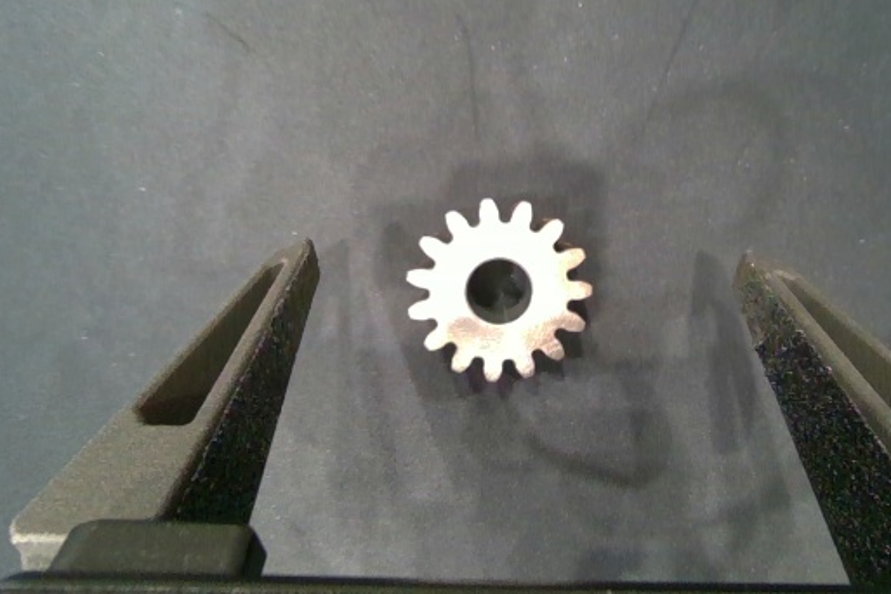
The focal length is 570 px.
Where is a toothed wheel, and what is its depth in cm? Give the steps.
Location: (497, 282)
Edge pixels: (486, 200), (509, 360)
Size in pixels = √((509 − 486)² + (360 − 200)²) = 162 px
Real size ≈ 4.0 cm
Depth = focal length × real size ÷ size in pixels = 570 × 4.0 ÷ 162 = 14.1 cm
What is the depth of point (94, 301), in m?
0.158
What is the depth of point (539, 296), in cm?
13.8
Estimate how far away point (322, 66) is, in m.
0.149
